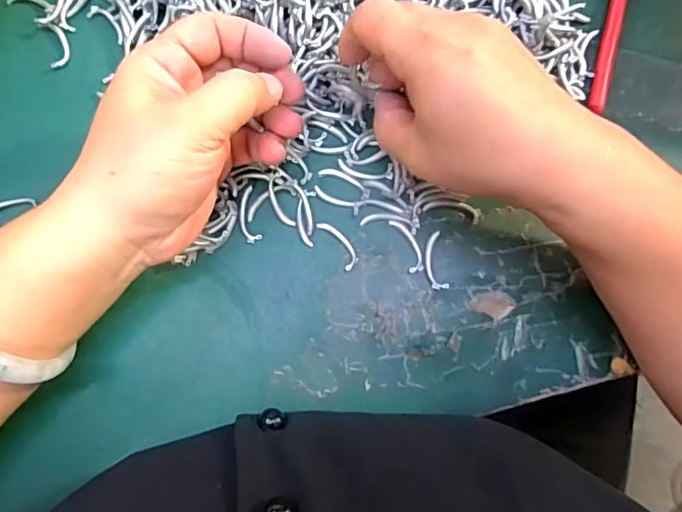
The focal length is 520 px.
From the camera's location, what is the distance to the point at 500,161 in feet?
0.70

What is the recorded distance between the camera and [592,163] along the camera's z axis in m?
0.21

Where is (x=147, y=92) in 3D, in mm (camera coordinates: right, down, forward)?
(-76, -65, 196)

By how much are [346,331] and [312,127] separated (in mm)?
111

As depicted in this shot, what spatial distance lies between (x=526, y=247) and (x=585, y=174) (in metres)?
0.08

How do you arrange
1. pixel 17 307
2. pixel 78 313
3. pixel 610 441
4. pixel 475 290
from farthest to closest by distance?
1. pixel 610 441
2. pixel 475 290
3. pixel 78 313
4. pixel 17 307

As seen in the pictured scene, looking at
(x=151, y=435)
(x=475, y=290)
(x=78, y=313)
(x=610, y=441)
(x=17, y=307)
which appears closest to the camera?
(x=17, y=307)

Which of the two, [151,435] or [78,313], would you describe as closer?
[78,313]

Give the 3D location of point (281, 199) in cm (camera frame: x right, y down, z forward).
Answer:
(-3.2, -3.1, 27.5)

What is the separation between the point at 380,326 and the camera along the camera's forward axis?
0.27 meters

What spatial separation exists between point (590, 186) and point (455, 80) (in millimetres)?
67

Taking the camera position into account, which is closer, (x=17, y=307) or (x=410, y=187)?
(x=17, y=307)

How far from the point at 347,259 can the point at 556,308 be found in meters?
0.11

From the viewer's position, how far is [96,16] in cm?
28.7

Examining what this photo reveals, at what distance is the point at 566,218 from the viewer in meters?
0.22

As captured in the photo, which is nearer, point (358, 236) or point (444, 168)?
point (444, 168)

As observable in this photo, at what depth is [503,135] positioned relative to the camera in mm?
209

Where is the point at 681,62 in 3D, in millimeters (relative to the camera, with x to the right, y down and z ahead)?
(199, -115, 311)

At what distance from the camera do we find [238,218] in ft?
0.89

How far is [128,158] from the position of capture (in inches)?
7.29

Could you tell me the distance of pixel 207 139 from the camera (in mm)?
192

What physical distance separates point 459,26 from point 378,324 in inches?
5.68

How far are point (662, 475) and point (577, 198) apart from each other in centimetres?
54.7
